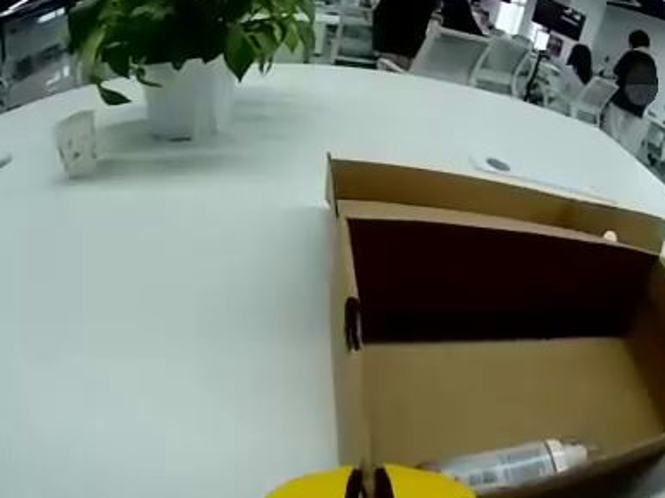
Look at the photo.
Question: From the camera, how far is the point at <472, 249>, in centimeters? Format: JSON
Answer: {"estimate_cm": 22.4}

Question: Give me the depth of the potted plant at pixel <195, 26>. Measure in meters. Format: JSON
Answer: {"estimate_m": 0.361}

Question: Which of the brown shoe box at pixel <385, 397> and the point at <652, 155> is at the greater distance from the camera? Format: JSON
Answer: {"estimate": "point at <652, 155>"}

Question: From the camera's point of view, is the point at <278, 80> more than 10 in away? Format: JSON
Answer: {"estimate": true}

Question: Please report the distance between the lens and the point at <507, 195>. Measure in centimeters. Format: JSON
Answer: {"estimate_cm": 36.7}

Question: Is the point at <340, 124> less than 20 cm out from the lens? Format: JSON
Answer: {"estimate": false}

